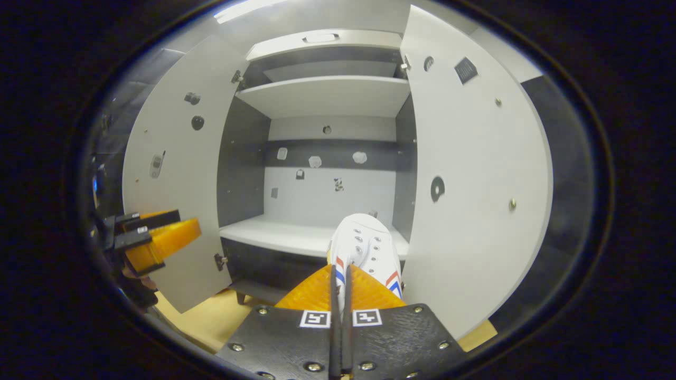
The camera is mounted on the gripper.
Q1. Point to the shoe cabinet.
A1. (322,158)

Q2. Given the spot at pixel (312,108) and the spot at pixel (472,191), return the one closer to the camera.
A2. The spot at pixel (472,191) is closest.

Q3. Relative to the camera, is the spot at pixel (452,287) farther off than the spot at pixel (282,177)? (yes/no)
A3. no

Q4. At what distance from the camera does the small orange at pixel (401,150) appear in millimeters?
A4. I don't see any small orange in this image.

